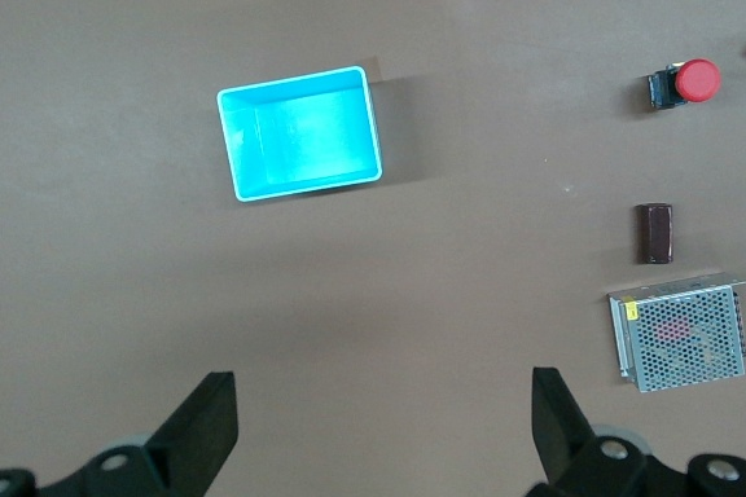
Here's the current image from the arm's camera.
The picture puts the red cap at a depth of 18 in.
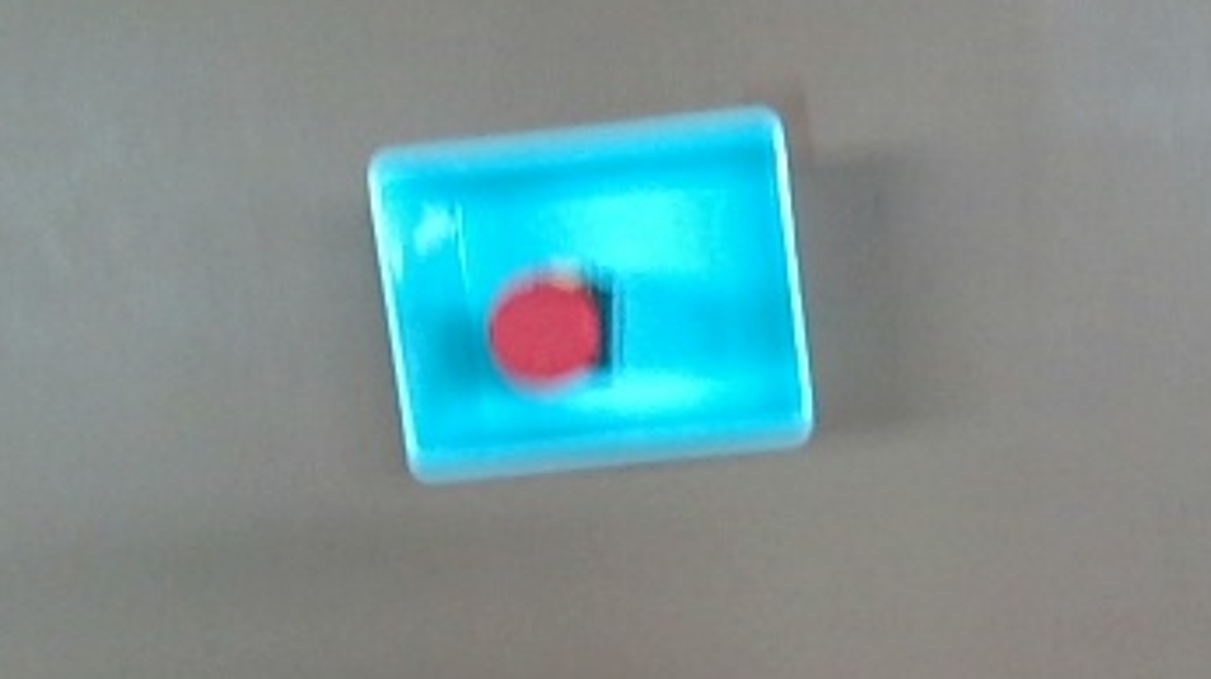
The picture puts the red button at a depth of 18 in.
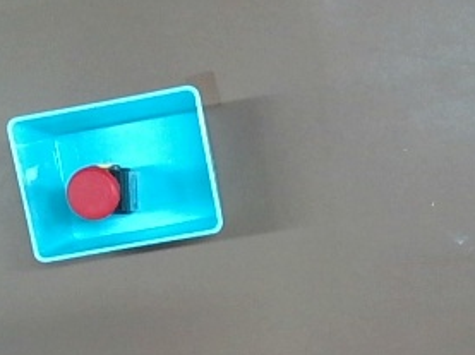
The picture puts the red cap at a depth of 19 in.
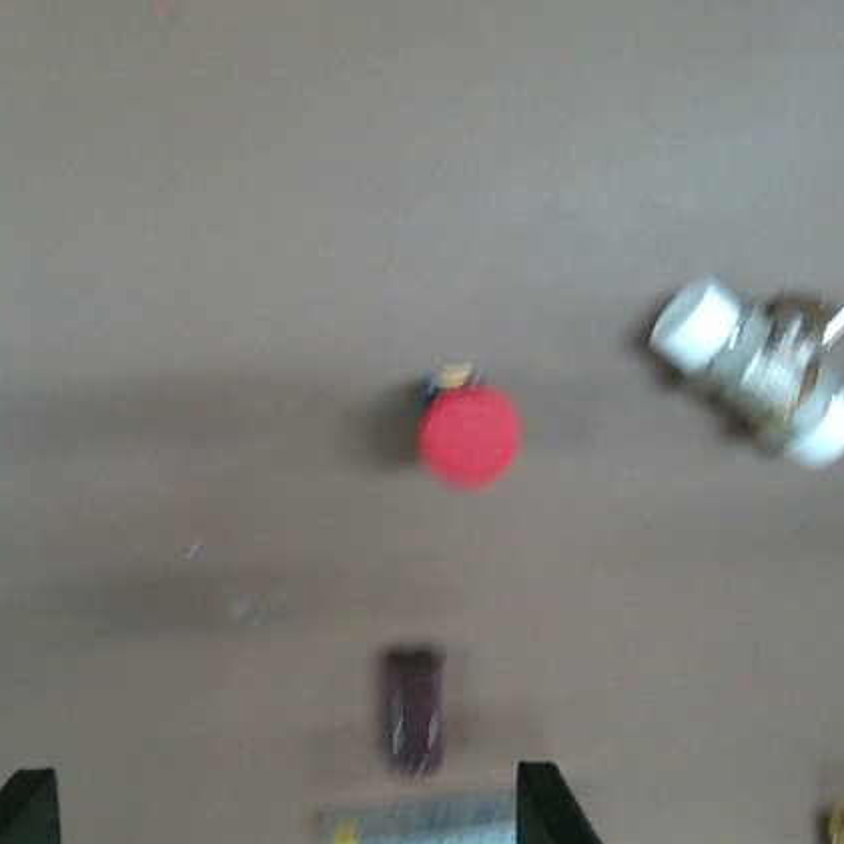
The picture puts the red cap at (470, 430) at a depth of 12 in.
